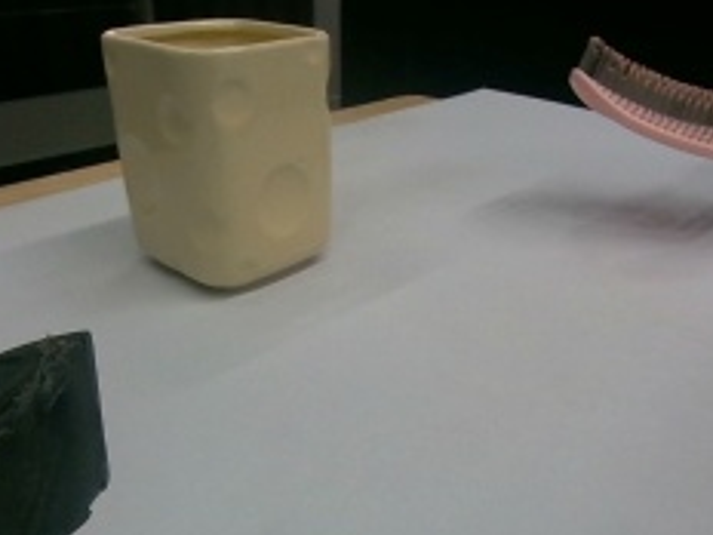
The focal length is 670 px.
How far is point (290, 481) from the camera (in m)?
0.214
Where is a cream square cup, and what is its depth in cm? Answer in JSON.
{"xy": [216, 81], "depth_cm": 26.3}
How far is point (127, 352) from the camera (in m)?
0.275
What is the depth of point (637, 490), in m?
0.215
